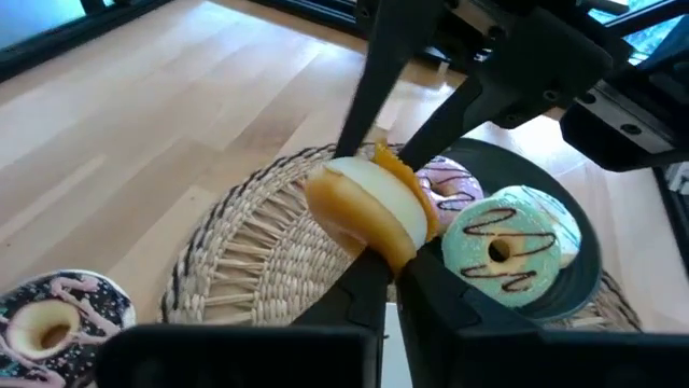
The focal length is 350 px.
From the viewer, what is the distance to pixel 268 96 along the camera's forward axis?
16.35 inches

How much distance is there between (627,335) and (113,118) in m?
0.425

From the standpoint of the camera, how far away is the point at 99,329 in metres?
0.202

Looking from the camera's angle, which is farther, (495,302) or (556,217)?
(556,217)

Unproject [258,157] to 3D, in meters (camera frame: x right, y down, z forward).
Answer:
(-0.089, -0.040, 0.349)

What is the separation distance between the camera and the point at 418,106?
45.6cm

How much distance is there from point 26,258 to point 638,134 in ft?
1.218

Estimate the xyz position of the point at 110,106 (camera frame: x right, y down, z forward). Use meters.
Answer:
(-0.248, -0.096, 0.361)

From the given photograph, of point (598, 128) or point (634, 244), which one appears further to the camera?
point (634, 244)

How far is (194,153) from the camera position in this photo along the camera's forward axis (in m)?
0.340

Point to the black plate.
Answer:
(577, 274)

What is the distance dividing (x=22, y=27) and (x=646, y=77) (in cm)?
59.2

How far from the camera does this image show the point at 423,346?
7.7cm

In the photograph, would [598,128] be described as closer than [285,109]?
Yes

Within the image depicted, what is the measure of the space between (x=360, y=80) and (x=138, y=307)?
0.740 ft

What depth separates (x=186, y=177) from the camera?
32.0 centimetres

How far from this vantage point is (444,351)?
65mm

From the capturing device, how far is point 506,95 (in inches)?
4.53
